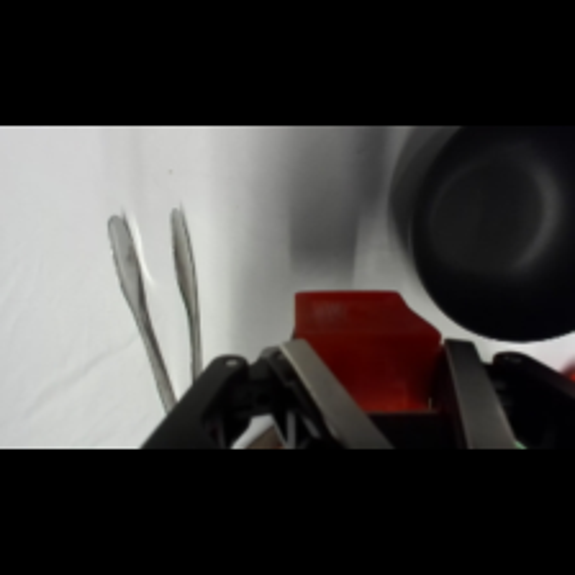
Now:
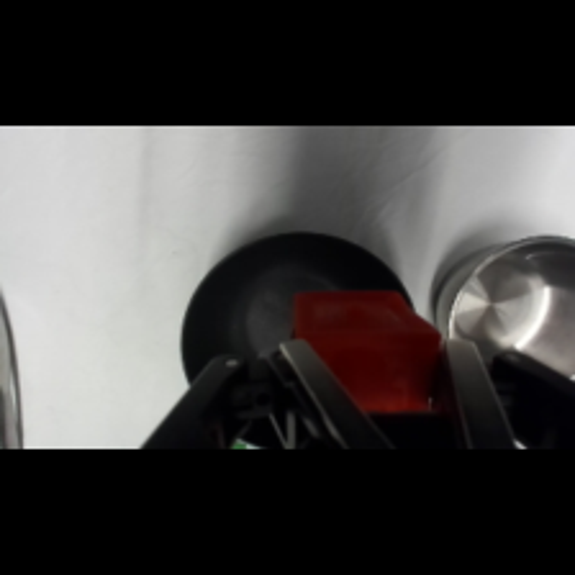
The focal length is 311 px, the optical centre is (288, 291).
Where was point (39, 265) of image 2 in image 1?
[219, 180]
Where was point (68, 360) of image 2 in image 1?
[245, 281]
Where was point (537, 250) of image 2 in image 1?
out of view
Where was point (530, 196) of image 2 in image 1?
out of view
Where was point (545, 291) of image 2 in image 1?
out of view
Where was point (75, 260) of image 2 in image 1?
[255, 171]
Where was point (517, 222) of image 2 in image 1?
out of view
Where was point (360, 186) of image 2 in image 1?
out of view
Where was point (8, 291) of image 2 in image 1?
[188, 211]
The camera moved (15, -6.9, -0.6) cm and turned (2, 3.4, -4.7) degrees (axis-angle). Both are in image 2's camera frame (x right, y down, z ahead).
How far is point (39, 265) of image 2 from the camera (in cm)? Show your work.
Match in image 1: (219, 180)
Lens distortion: small
Corrected for the turn = (219, 180) rotated by (-2, -3.4, 4.7) degrees = (209, 185)
Disparity in x = 209 - 39 = 170 px
Pixels from centre = 209 - 288 = -79 px
Depth = (focal length · move right - pixels from centre · move ahead) / disparity = (311 · 15 - (-79) · (-0.6)) / 170 = (4665 - 47.4) / 170 = 4617.6 / 170 = 27.2 cm
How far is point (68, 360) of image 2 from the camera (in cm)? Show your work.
Match in image 1: (245, 281)
Lens distortion: small
Corrected for the turn = (245, 281) rotated by (-2, -3.4, 4.7) degrees = (227, 288)
Disparity in x = 227 - 68 = 159 px
Pixels from centre = 227 - 288 = -61 px
Depth = (focal length · move right - pixels from centre · move ahead) / disparity = (311 · 15 - (-61) · (-0.6)) / 159 = (4665 - 36.6) / 159 = 4628.4 / 159 = 29.1 cm
